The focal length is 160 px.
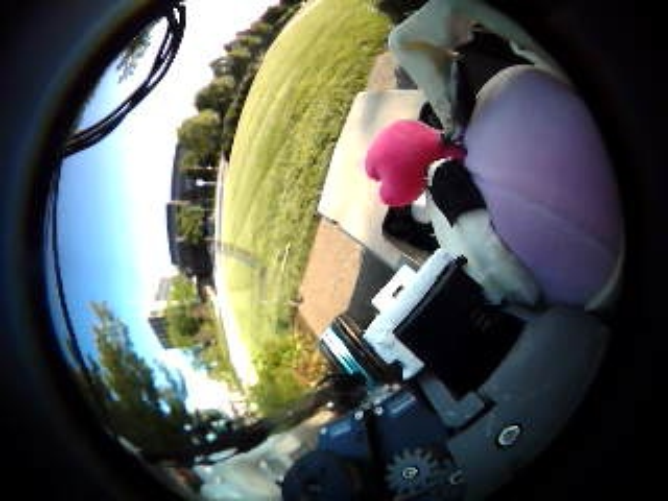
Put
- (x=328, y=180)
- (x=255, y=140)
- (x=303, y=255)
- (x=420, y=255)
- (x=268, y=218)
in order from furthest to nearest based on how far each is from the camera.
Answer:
(x=255, y=140), (x=268, y=218), (x=303, y=255), (x=328, y=180), (x=420, y=255)

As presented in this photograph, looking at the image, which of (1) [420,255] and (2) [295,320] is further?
(2) [295,320]

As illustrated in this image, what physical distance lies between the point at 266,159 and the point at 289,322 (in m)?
3.055

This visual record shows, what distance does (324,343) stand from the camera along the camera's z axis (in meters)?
0.477

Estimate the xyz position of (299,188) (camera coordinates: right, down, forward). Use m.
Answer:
(-0.412, -0.721, 1.876)

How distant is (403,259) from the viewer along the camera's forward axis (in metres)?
0.464

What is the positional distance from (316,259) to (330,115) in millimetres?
1595

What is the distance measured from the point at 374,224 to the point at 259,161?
3551 millimetres

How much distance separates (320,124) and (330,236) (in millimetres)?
1313

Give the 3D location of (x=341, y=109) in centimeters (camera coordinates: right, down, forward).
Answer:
(8.7, -140.0, 128.6)

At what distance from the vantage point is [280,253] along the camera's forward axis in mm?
2380

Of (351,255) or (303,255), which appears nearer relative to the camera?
(351,255)

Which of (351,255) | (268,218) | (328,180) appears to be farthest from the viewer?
(268,218)

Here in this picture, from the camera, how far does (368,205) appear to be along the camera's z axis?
54.5 cm

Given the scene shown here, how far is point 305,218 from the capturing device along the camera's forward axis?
1.791 m

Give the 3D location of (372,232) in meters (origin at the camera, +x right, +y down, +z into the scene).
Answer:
(0.139, -0.050, 0.543)

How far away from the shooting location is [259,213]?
3.086 metres

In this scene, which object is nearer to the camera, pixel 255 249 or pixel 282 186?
pixel 282 186

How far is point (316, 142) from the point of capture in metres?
1.592

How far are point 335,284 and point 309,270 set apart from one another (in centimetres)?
43.3

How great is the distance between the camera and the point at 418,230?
0.398m

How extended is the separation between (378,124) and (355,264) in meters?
1.021

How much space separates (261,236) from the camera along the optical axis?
10.005ft
